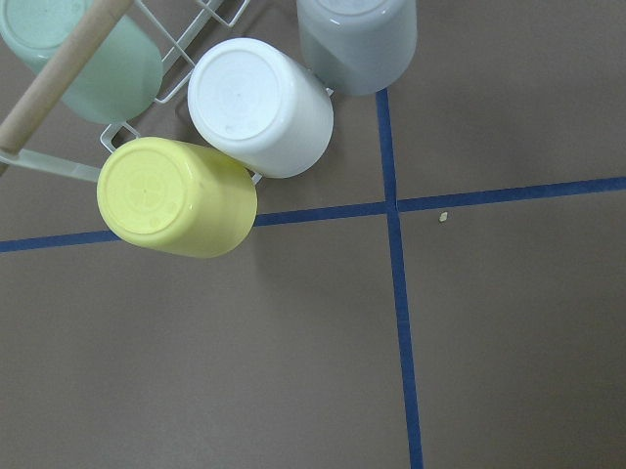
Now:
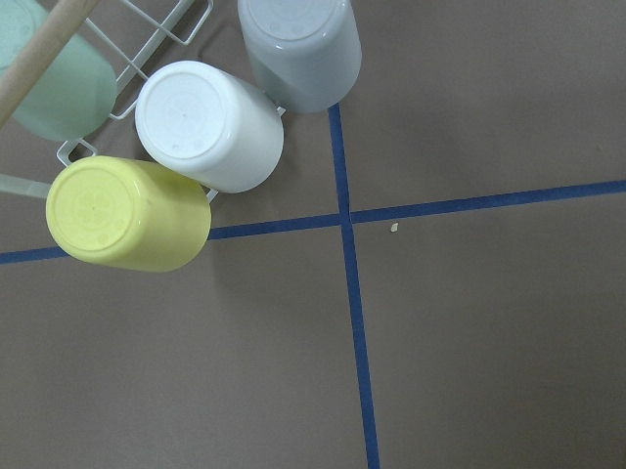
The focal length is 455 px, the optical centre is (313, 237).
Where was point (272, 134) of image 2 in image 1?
[323, 116]
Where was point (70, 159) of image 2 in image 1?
[114, 144]
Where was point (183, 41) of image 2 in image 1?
[227, 23]
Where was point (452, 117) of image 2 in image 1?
[507, 101]
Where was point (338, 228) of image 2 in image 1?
[384, 216]
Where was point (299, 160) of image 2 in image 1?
[345, 146]
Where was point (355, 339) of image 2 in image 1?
[400, 331]
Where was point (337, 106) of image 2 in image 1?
[386, 89]
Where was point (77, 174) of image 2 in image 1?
[129, 155]
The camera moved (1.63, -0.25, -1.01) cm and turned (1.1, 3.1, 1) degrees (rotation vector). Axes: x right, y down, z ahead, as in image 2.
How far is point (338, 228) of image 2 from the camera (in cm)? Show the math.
Match in image 1: (384, 216)
Lens distortion: small
With the camera's turn undone = (384, 216) rotated by (-1.1, -3.1, -1) degrees = (359, 224)
Disparity in x = 359 - 338 = 21 px
Pixels from centre = 359 - 313 = 46 px
Depth = (focal length × move right - pixels from centre × move ahead) / disparity = (455 × 1.63 - 46 × (-1.01)) / 21 = (741.65 - (-46.46)) / 21 = 788.11 / 21 = 37.5 cm
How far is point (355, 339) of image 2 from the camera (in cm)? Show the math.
Match in image 1: (400, 331)
Lens distortion: small
With the camera's turn undone = (400, 331) rotated by (-1.1, -3.1, -1) degrees = (377, 338)
Disparity in x = 377 - 355 = 22 px
Pixels from centre = 377 - 313 = 64 px
Depth = (focal length × move right - pixels from centre × move ahead) / disparity = (455 × 1.63 - 64 × (-1.01)) / 22 = (741.65 - (-64.64)) / 22 = 806.29 / 22 = 36.6 cm
